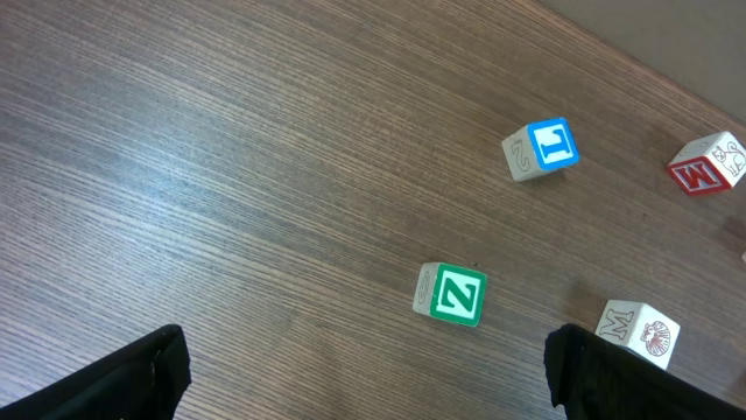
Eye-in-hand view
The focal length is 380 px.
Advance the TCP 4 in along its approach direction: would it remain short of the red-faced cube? Yes.
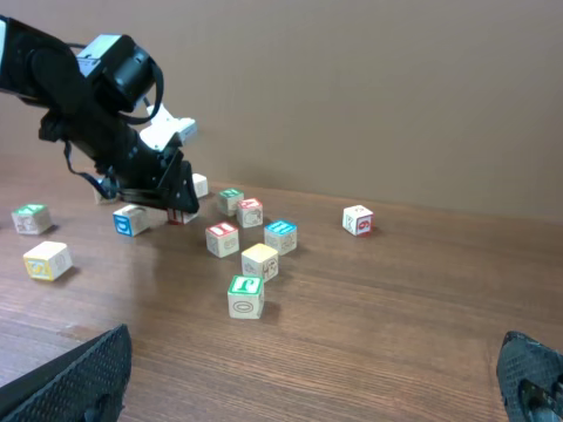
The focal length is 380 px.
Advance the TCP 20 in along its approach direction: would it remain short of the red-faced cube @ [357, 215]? No.
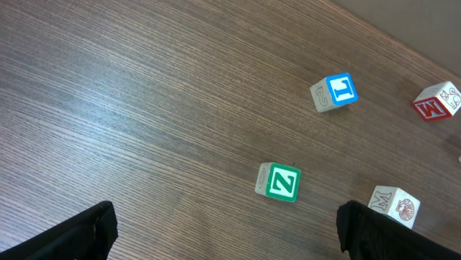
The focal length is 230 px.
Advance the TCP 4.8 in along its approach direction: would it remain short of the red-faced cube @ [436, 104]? Yes.
